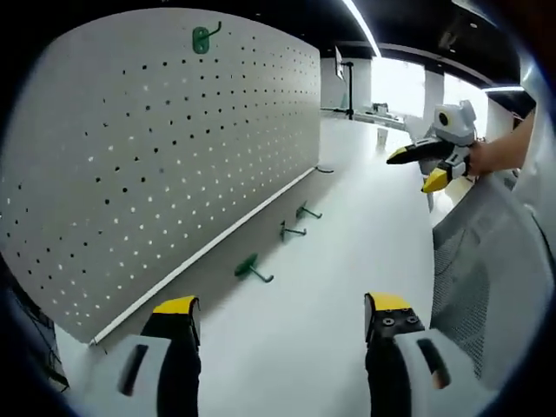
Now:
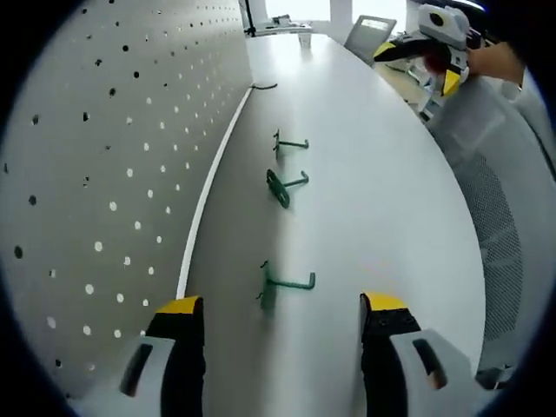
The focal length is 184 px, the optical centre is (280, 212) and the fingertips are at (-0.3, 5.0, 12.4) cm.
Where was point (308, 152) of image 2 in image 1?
[319, 221]
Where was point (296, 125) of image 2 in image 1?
[324, 202]
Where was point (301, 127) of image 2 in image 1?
[327, 204]
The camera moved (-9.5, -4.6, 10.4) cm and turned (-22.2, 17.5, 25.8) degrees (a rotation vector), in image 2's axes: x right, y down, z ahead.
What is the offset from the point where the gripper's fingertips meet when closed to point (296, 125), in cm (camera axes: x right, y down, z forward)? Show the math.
In image 1: (324, 202)
Lens distortion: small
With the camera's turn undone = (324, 202) rotated by (22.2, -17.5, -25.8) degrees = (243, 120)
Parallax in x = 243 - 296 = -53 px
Pixels from centre = 243 - 280 = -37 px
Depth = (focal length · move right - pixels from centre · move ahead) / parallax = (184 · (-9.5) - (-37) · 10.4) / (-53) = (-1748 - (-384.8)) / (-53) = -1363.2 / (-53) = 25.7 cm
Right of the camera ≈ 2.4 cm
Down from the camera ≈ -13.2 cm
From the fingertips = (right, down, depth) - fingertips = (2.4, -13.2, 25.7) - (-0.3, 5.0, 12.4) = (2.7, -18.2, 13.3) cm
Between the fingers? no
